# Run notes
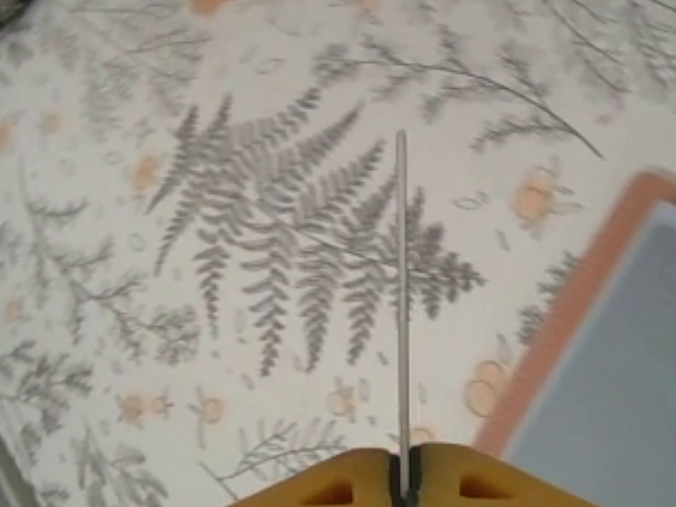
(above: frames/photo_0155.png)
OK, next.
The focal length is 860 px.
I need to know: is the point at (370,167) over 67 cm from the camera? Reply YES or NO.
NO
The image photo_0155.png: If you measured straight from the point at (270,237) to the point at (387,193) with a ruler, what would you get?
~5.3 cm
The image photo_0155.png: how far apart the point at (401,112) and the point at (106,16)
My estimate is 18.6 cm.
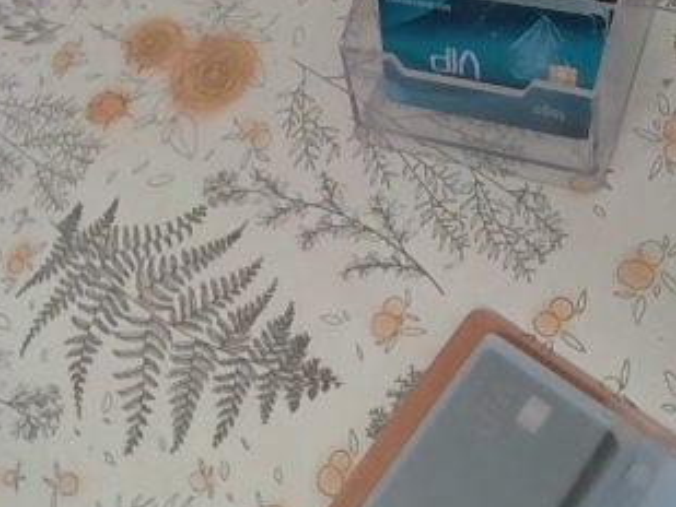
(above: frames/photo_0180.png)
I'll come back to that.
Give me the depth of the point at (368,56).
Somewhere near 35.2 cm.
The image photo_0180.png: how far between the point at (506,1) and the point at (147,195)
Straight line: 18.4 cm.
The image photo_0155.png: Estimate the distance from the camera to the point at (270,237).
The point at (270,237) sits about 32.1 cm away.
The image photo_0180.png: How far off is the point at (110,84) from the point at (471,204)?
Around 19.6 cm, point to point.
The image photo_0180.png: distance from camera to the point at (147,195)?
Roughly 39.4 cm.
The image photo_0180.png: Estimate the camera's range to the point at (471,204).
About 34.0 cm.
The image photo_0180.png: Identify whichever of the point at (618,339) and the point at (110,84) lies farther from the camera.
It would be the point at (110,84).
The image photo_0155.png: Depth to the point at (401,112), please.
Approximately 29.5 cm.
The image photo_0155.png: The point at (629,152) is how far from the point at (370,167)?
approx 9.1 cm
